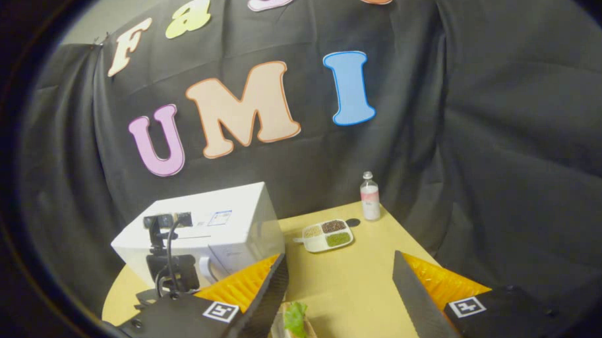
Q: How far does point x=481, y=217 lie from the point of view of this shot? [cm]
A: About 57.8 cm from the camera.
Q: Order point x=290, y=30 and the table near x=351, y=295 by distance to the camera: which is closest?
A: The table near x=351, y=295, by the look of it.
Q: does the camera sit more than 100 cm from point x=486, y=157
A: no
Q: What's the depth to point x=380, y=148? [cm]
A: Around 75.9 cm.
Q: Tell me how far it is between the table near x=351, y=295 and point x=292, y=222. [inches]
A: I'd say 17.9 in.
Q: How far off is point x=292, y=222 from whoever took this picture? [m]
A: Maybe 0.827 m.
